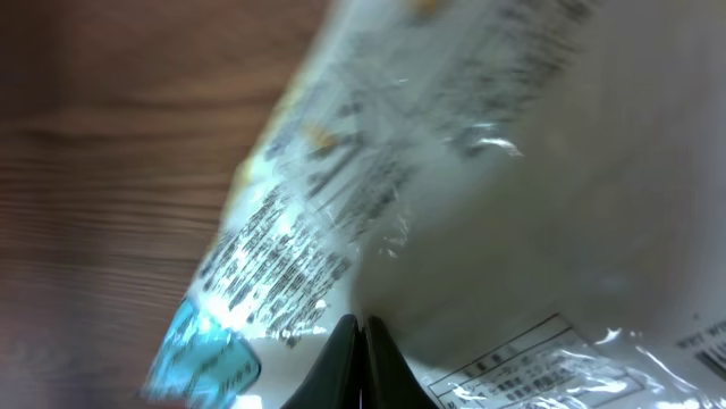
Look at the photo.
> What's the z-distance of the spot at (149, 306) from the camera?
0.199 meters
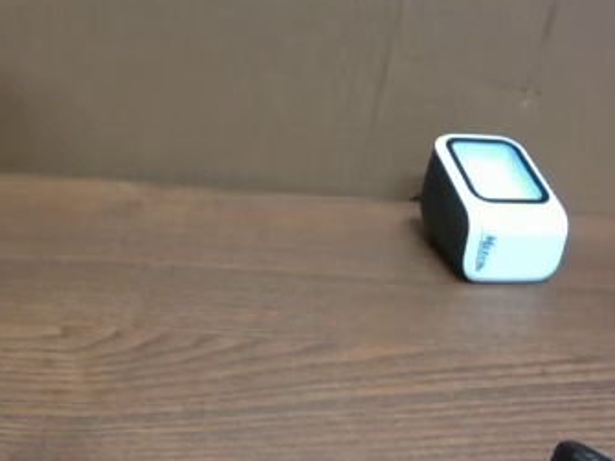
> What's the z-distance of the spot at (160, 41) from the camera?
0.549 meters
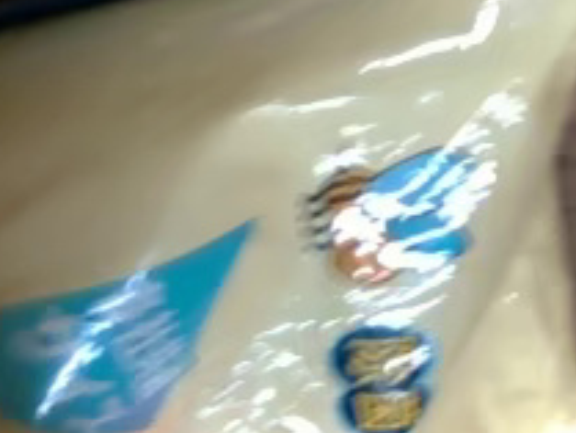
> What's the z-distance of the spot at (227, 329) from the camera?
0.095 meters
